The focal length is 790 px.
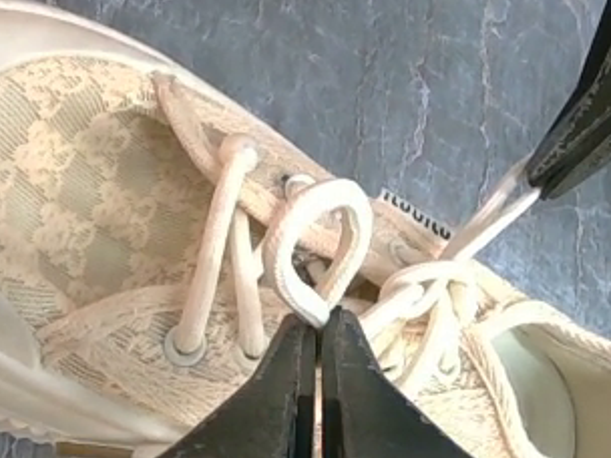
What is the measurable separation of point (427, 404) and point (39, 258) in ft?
0.304

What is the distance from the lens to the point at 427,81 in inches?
12.66

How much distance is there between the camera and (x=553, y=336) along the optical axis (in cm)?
23.4

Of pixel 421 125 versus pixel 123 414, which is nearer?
pixel 123 414

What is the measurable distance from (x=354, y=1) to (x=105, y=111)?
15.1 centimetres

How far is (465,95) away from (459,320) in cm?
17.0

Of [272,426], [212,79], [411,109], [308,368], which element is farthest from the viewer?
[411,109]

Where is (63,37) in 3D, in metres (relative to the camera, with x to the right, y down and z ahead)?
(-0.052, -0.041, 0.171)

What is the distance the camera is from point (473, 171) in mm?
328

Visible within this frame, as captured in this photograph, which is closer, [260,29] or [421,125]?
[260,29]

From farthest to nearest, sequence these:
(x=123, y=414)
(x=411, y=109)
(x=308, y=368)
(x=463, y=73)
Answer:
(x=463, y=73) → (x=411, y=109) → (x=123, y=414) → (x=308, y=368)

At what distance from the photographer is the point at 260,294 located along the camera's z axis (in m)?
0.177

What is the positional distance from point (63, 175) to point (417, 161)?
0.162 metres

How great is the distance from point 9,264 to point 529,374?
0.558ft

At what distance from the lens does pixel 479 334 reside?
0.188 meters

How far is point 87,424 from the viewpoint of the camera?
16.9 cm

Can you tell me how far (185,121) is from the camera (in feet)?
0.600

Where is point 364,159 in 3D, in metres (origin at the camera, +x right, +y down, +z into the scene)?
(0.022, -0.025, 0.290)

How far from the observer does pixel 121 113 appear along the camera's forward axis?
0.185 metres

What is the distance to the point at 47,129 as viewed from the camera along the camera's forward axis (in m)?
0.171

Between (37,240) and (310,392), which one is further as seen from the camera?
(37,240)

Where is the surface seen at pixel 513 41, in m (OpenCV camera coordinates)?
(0.097, -0.088, 0.366)
